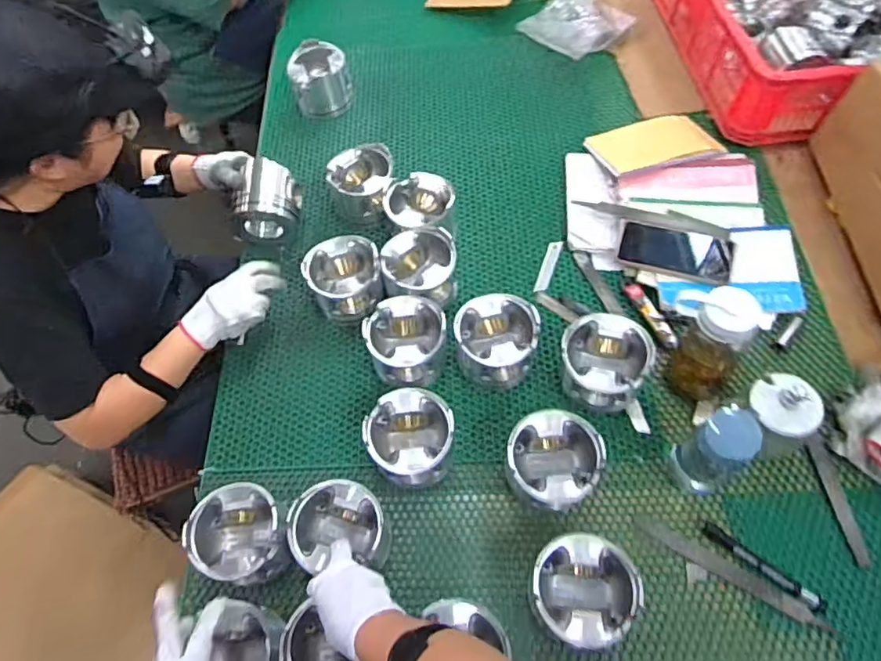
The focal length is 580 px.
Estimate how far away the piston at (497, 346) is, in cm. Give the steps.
Edges: (496, 293), (496, 388)
Real size ≈ 13.4 cm
Size in the image = 388 − 293 = 95 px
Distance from the camera = focal length × real size ÷ size in the image = 580 × 13.4 ÷ 95 = 81.8 cm
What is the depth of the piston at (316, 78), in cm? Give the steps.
Edges: (318, 40), (318, 118)
Real size ≈ 15.3 cm
Size in the image = 118 − 40 = 78 px
Distance from the camera = focal length × real size ÷ size in the image = 580 × 15.3 ÷ 78 = 113.8 cm
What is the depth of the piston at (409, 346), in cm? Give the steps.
Edges: (402, 295), (402, 387)
Real size ≈ 13.1 cm
Size in the image = 387 − 295 = 92 px
Distance from the camera = focal length × real size ÷ size in the image = 580 × 13.1 ÷ 92 = 82.6 cm
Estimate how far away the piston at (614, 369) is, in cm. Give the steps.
Edges: (607, 313), (607, 413)
Real size ≈ 13.5 cm
Size in the image = 413 − 313 = 100 px
Distance from the camera = focal length × real size ÷ size in the image = 580 × 13.5 ÷ 100 = 78.3 cm
